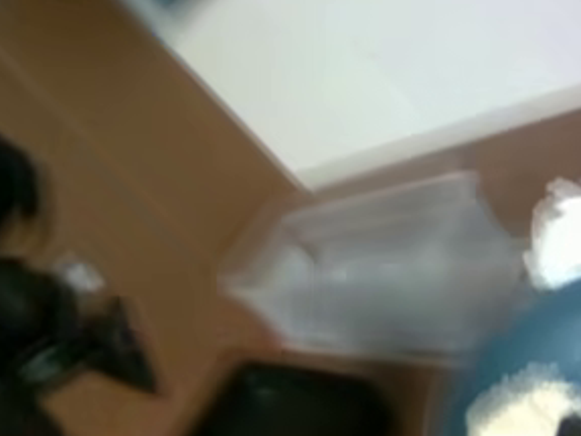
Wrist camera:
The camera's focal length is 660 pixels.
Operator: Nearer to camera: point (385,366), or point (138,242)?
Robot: Point (385,366).
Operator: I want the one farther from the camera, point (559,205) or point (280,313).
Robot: Point (280,313).
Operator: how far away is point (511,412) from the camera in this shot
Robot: 45.7 cm.
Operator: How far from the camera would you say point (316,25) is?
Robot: 88.6 cm.
